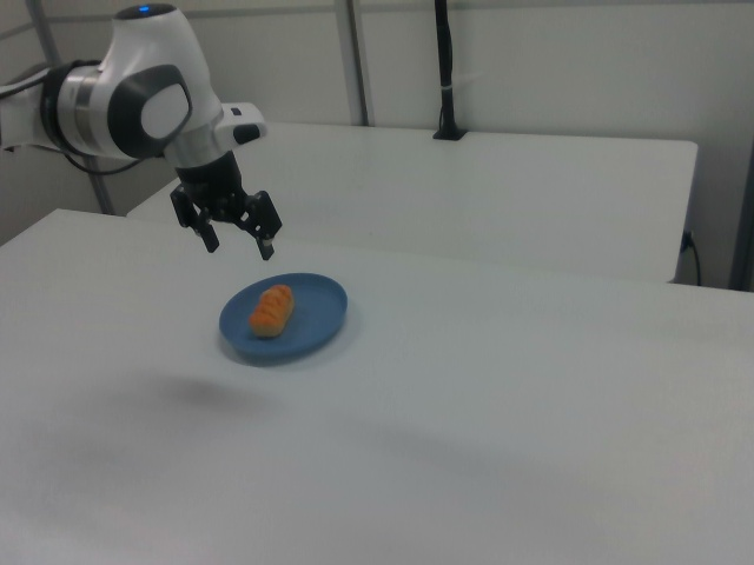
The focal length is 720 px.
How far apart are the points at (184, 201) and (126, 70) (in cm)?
25.4
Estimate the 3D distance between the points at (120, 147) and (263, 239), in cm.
25.8
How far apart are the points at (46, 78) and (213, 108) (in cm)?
18.1
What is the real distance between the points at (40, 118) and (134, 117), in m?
0.118
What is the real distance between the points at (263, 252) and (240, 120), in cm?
18.9
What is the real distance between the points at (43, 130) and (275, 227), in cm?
30.1
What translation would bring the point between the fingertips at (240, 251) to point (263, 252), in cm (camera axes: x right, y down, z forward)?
3.7, 0.3, -3.6
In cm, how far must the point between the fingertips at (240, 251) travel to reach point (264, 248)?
5.3
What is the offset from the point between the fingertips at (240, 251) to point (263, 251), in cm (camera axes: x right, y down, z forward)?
3.8, 0.2, -3.7
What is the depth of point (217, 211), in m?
0.953
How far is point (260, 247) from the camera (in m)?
0.971
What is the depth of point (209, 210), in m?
0.947
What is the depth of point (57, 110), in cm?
75.8
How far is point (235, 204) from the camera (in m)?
0.931
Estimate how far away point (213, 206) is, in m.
0.949
